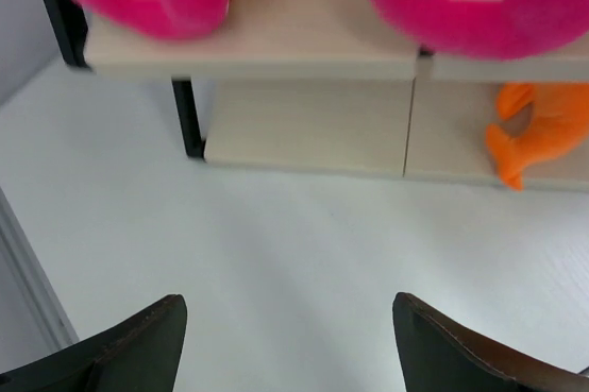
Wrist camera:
1. left or right of the jaws: the orange toy near (569, 112)
Right
2. Find the distance between the orange toy near (569, 112) and the camera. Report lengths in mm.
365 mm
